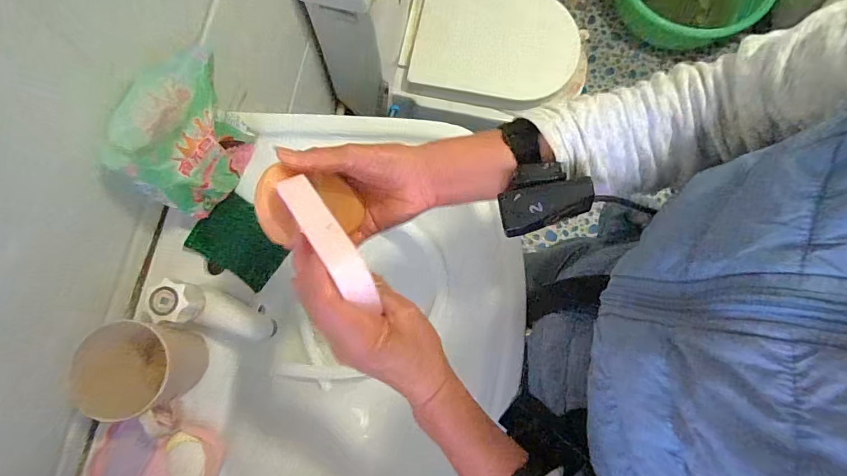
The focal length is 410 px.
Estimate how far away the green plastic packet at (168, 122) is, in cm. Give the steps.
Edge pixels: (210, 52), (131, 179)
Actual size ≈ 16.8 cm
Size in the image = √((210 - 131)² + (179 - 52)²) = 150 px
Distance = focal length × actual size / size in the image = 410 × 16.8 / 150 = 45.9 cm
